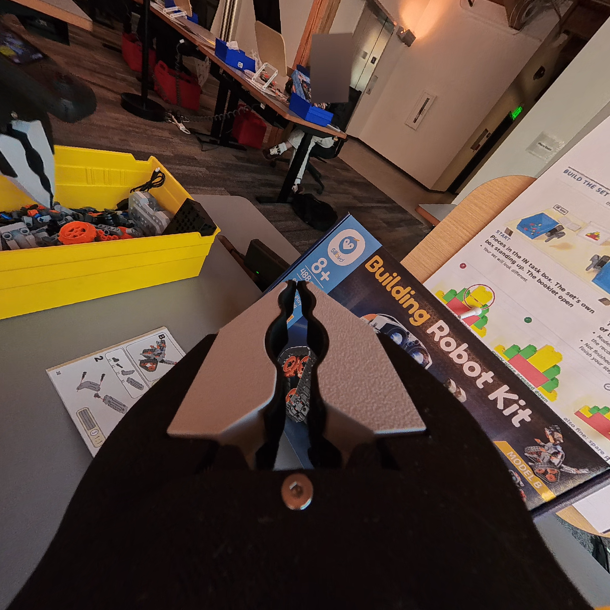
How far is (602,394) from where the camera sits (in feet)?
0.86

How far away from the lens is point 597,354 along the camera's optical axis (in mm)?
263

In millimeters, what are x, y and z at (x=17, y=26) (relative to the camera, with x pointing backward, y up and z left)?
(-2708, 2874, 2958)

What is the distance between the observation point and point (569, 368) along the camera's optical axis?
0.27 metres

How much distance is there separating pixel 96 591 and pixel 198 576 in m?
0.01

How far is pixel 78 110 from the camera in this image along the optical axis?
0.24 metres

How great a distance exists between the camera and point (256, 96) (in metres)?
2.06

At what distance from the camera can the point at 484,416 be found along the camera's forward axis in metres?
0.23

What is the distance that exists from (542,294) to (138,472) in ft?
1.21

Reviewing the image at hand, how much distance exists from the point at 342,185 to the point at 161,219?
150.62 inches

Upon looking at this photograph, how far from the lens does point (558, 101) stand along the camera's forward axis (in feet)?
9.86

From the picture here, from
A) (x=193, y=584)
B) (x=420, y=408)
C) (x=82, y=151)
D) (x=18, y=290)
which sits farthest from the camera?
(x=82, y=151)

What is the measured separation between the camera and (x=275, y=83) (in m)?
2.05

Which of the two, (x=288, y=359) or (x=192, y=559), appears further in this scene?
(x=288, y=359)

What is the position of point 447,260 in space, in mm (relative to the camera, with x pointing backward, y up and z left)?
(-329, 55, -174)

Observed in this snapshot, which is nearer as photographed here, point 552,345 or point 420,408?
point 420,408

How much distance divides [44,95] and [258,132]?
3.42m

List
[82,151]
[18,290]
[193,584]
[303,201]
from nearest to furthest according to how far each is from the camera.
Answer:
1. [193,584]
2. [18,290]
3. [82,151]
4. [303,201]

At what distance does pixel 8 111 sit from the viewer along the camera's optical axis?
0.856 ft

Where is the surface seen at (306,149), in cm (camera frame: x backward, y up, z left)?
(-222.1, 129.7, -0.9)

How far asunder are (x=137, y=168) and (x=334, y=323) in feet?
1.70

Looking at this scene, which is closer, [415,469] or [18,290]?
[415,469]

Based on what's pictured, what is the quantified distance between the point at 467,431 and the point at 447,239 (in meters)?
0.32
